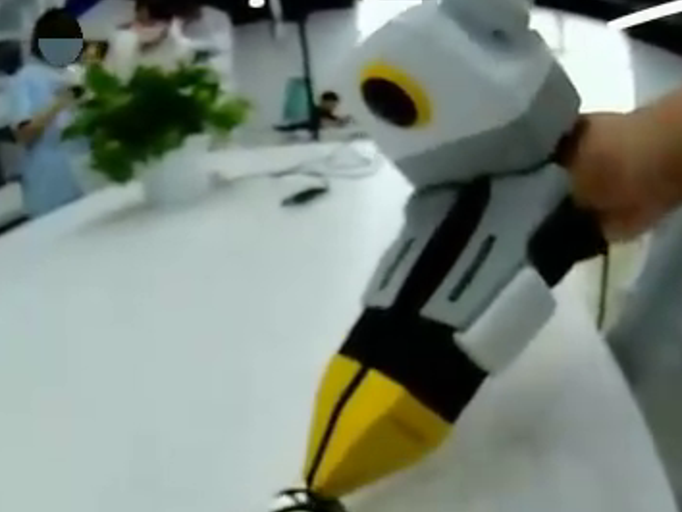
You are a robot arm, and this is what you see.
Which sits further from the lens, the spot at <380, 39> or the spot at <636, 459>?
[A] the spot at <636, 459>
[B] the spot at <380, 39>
A

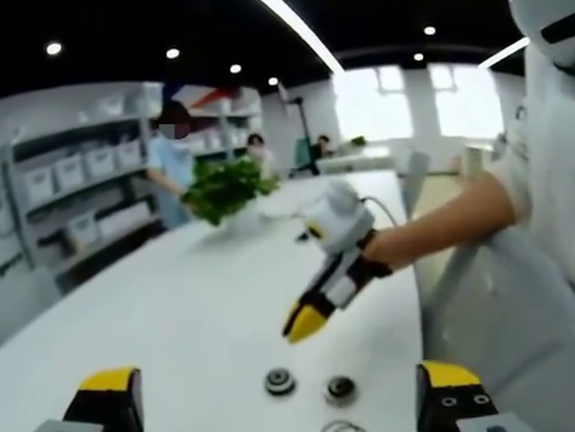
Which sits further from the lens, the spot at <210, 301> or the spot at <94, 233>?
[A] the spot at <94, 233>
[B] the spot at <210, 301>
A

